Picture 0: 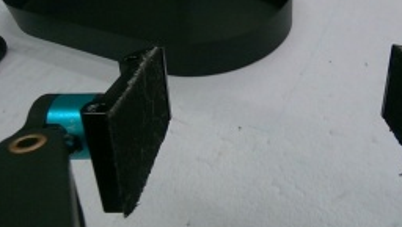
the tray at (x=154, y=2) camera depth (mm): 347
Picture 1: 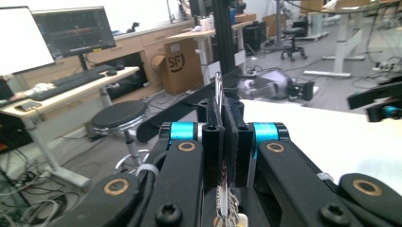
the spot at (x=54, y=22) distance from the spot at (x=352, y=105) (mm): 1731
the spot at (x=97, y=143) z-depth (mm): 1885
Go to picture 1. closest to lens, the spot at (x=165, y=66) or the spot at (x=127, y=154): spot at (x=127, y=154)
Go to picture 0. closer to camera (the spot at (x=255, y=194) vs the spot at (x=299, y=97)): spot at (x=255, y=194)
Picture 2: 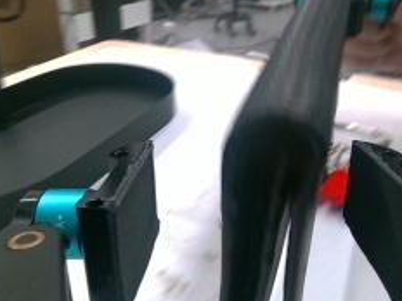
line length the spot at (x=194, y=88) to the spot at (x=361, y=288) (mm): 330
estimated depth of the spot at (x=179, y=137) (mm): 367
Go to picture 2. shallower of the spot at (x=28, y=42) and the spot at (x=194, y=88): spot at (x=194, y=88)
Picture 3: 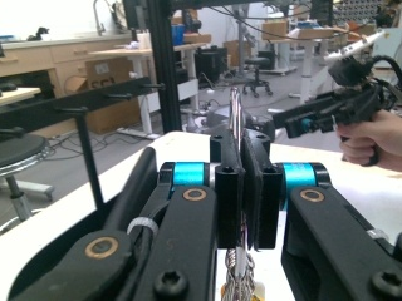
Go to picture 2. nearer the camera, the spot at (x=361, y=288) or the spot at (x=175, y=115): spot at (x=361, y=288)
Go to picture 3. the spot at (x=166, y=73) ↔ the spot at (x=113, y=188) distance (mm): 956
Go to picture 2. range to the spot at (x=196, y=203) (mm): 276
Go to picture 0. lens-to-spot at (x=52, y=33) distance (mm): 307
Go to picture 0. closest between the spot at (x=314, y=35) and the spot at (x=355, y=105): spot at (x=355, y=105)
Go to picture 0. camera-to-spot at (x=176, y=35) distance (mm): 296
